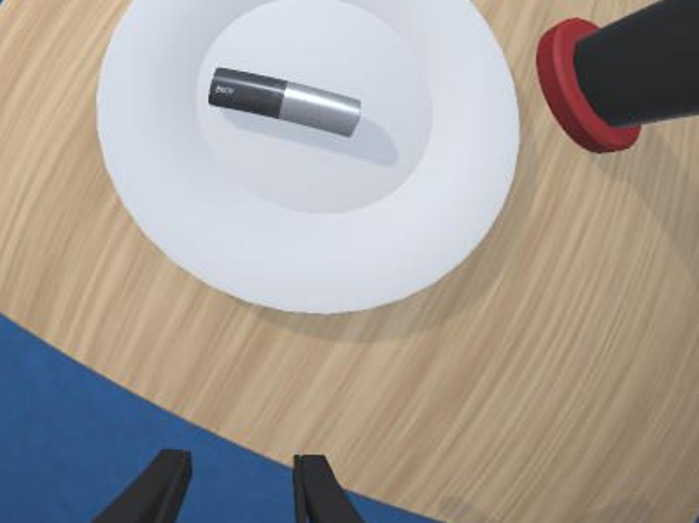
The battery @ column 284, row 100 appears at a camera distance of 6.2 inches.
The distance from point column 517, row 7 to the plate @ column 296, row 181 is 7.5 inches.
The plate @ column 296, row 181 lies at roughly 7.1 inches from the camera.
